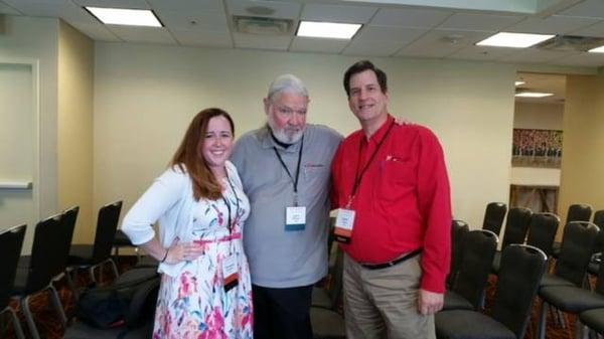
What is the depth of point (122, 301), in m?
2.178
